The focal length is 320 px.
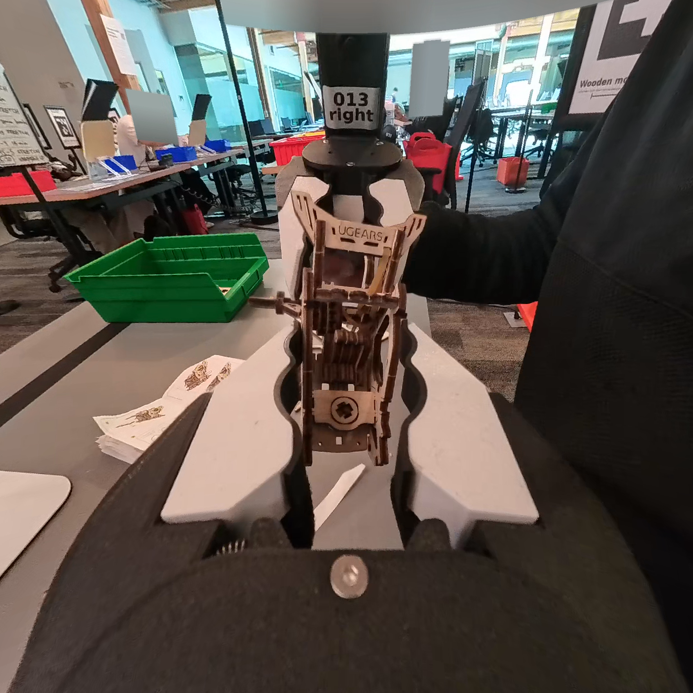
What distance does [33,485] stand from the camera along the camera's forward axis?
0.338 meters

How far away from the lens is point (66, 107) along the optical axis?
4.694m

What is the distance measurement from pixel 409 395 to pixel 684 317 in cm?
16.6

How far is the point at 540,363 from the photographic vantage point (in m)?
0.268

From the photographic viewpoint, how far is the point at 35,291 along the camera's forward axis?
2.694 meters

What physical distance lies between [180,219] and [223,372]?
3487 mm

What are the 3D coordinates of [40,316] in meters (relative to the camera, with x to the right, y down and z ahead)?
(-2.148, -0.209, 2.274)

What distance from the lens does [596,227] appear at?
0.220 m

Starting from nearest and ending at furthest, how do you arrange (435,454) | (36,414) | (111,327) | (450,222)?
(435,454)
(450,222)
(36,414)
(111,327)

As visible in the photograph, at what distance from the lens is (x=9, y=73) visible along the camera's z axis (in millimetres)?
4183

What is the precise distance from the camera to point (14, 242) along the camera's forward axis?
4.091 m

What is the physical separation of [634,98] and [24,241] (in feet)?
19.291

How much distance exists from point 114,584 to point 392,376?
0.104m

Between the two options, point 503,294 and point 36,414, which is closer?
point 503,294

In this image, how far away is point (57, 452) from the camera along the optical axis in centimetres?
37.7

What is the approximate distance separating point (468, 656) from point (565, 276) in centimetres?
27.4

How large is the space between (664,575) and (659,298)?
5.85 inches

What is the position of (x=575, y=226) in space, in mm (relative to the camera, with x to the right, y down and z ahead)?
(174, -91, 239)

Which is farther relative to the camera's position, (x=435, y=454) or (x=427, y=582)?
(x=435, y=454)

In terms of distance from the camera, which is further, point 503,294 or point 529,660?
point 503,294

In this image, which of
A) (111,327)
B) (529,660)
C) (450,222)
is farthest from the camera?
(111,327)

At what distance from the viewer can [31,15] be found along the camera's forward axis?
412.7cm

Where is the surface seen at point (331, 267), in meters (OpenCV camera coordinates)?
(-0.006, -0.036, 0.146)
